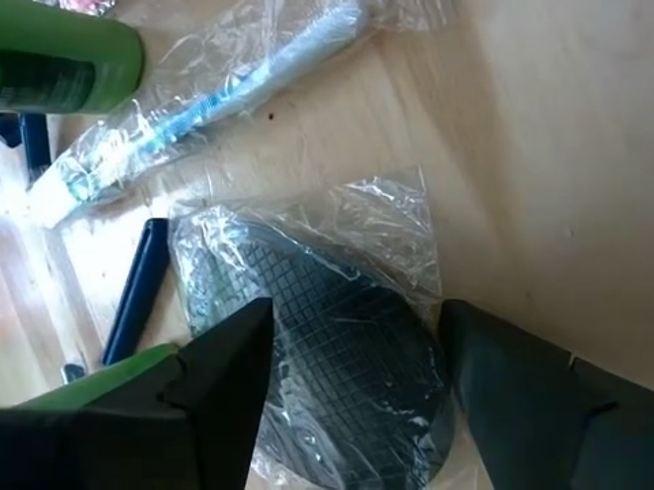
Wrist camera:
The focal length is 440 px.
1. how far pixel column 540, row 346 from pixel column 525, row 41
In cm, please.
6 centimetres.
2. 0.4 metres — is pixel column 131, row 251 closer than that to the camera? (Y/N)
Y.
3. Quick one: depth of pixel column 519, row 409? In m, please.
0.07 metres.
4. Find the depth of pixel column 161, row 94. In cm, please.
13 centimetres.
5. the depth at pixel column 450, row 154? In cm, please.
9 centimetres.
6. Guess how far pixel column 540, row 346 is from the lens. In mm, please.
79 millimetres.
